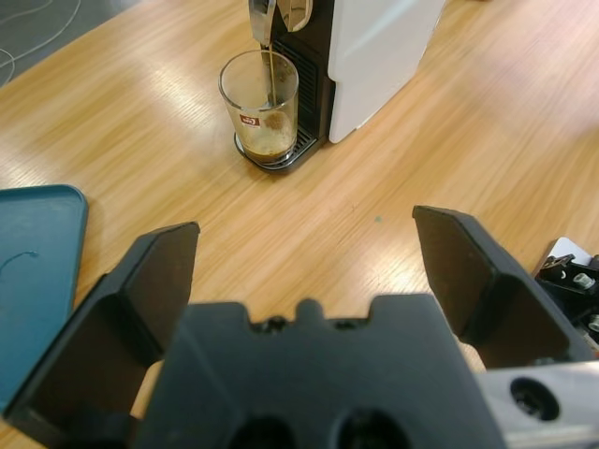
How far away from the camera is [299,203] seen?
332mm

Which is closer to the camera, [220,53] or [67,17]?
[220,53]

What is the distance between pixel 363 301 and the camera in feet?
0.973

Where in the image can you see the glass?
(263, 108)

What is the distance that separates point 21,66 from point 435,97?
6.606 ft

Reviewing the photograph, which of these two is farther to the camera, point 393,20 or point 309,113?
point 309,113

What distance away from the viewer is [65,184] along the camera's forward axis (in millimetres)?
317

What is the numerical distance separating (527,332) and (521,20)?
64.0 cm

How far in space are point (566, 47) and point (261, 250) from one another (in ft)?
1.965

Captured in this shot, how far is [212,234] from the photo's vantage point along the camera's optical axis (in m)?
0.316

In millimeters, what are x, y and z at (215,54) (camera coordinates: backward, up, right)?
(-405, 275, -132)

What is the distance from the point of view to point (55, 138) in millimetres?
350

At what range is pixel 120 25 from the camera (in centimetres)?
42.0

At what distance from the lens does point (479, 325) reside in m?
0.080

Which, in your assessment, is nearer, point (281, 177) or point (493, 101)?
point (281, 177)

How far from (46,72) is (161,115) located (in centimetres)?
20.0

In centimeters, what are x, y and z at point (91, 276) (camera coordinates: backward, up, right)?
(-29.7, -3.6, -23.0)

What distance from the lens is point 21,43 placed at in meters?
1.393
